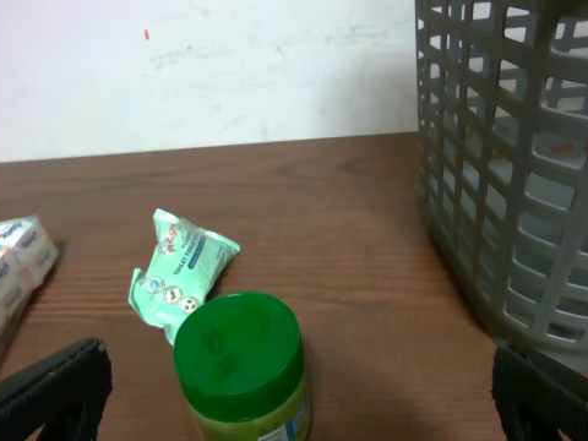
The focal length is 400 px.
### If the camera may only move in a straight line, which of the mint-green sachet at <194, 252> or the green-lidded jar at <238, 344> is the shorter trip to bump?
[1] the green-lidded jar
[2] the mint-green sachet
1

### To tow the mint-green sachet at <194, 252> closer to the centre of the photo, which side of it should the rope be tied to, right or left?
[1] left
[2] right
2

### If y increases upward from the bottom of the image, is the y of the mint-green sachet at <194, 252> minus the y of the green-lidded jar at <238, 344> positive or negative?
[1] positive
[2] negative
1

